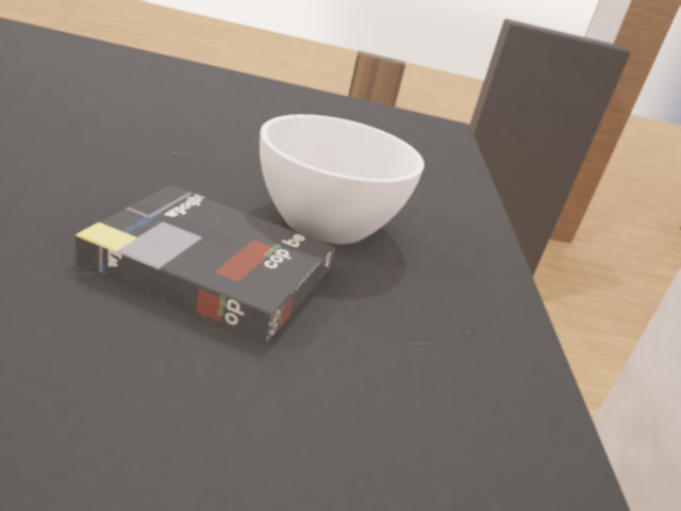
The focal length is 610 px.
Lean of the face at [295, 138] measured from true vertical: 12°
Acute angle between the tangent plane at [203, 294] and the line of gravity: 1°
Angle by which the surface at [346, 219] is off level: 66°
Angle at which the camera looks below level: 29°
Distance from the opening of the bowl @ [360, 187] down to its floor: 2 inches
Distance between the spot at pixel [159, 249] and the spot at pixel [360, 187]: 5 inches
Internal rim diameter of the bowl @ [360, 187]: 4 inches
